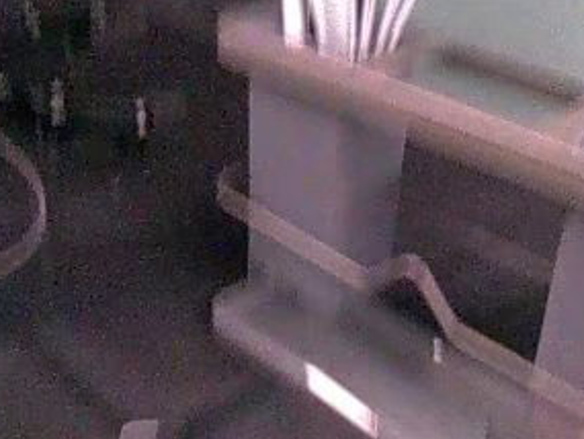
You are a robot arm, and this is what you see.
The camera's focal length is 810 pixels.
Prompt: How far does the camera sit from the spot at pixel (25, 292)? [cm]
Response: The spot at pixel (25, 292) has a depth from the camera of 43cm.

Prompt: How far is the spot at pixel (412, 423) from where the picture was taken? [cm]
Response: The image puts the spot at pixel (412, 423) at a depth of 36cm.

Prompt: Estimate how far from the lens the spot at pixel (35, 105) is. [cm]
Response: The depth of the spot at pixel (35, 105) is 42cm.

Prompt: What is the Euclidean distance between the spot at pixel (412, 423) and the spot at pixel (541, 185)? [cm]
Response: Measured in 3D, the distance from the spot at pixel (412, 423) to the spot at pixel (541, 185) is 15cm.

